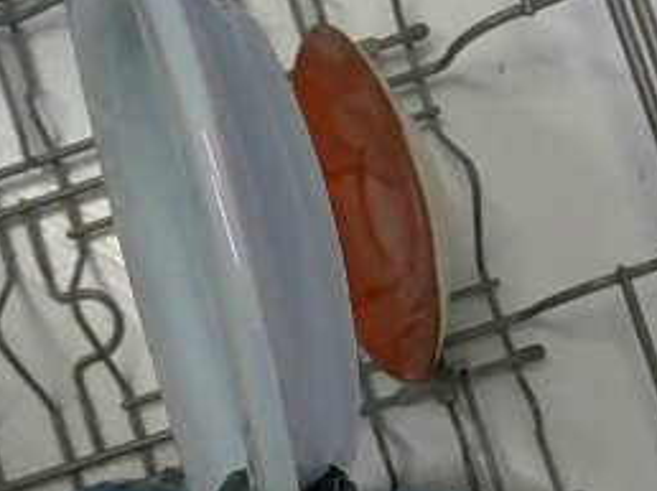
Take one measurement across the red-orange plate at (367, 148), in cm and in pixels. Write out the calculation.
Real size ≈ 10.8 cm
Edge pixels: (337, 32), (424, 374)
Apparent size = √((424 - 337)² + (374 - 32)²) = 353 px
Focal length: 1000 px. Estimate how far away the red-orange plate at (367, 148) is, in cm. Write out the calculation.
Depth = focal length · real size / apparent size = 1000 · 10.8 / 353 = 30.6 cm
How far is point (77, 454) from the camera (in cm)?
38.6
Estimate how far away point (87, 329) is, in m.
0.39
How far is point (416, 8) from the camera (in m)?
0.39
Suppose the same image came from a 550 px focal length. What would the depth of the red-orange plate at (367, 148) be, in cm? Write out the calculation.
Depth = focal length · real size / apparent size = 550 · 10.8 / 353 = 16.8 cm
